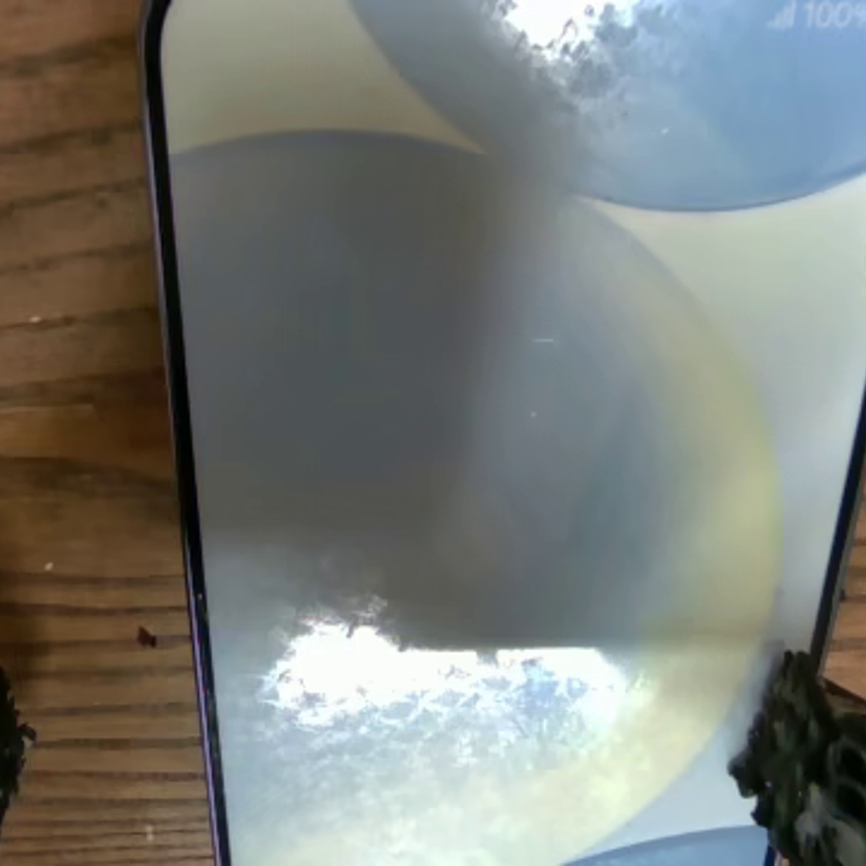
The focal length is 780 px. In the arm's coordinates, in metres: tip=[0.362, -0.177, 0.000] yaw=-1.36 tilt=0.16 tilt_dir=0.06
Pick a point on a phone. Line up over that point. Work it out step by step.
Phone: pixel (535, 215)
Going straight down, the gripper lands at: (393, 703)
Gap right in the image ≈ 0.014 m
Gap up in the image ≈ 0.058 m
Image right, in the arm's axes = (cos(yaw), sin(yaw)) = (cos(-1.36), sin(-1.36)) = (0.209, -0.978)
Image up, in the arm's axes = (-sin(yaw), cos(yaw)) = (0.978, 0.209)
Move = gap right * image right + gap up * image up = 0.014 * (0.209, -0.978) + 0.058 * (0.978, 0.209) = (0.060, -0.002) m
New position = tip + move = (0.362, -0.177) + (0.060, -0.002) = (0.422, -0.179) m
Length of the move = sqrt(0.060^2 + (-0.002)^2) = 0.060 m
Lined up before moving (within 0.02 m)? 0.060 >= 0.02, so no
